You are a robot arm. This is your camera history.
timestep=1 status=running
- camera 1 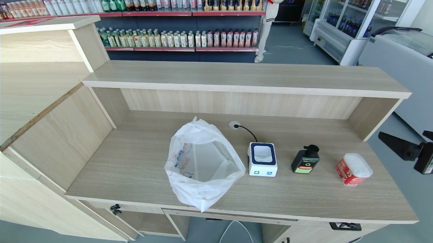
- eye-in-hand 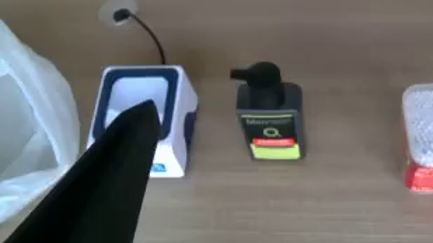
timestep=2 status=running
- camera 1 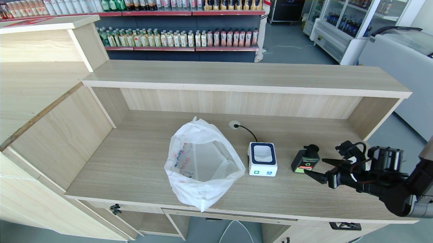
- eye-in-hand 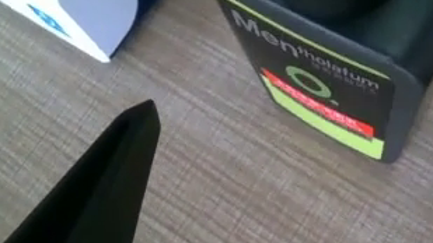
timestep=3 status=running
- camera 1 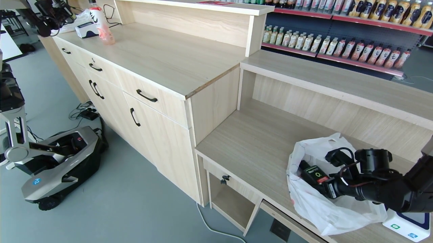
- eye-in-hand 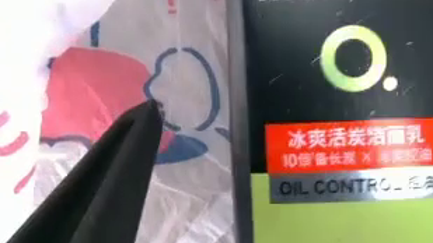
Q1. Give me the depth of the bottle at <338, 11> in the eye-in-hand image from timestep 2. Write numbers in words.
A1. Nine centimetres.

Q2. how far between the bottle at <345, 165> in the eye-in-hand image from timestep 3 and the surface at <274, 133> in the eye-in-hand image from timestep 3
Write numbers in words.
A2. Two centimetres.

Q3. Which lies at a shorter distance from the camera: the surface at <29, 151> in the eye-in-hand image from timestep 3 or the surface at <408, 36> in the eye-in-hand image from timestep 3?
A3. The surface at <408, 36> in the eye-in-hand image from timestep 3.

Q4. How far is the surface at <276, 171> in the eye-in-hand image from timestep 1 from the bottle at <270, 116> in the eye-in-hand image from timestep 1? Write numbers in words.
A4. Ten centimetres.

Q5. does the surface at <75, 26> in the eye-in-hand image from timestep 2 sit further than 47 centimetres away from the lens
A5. No.

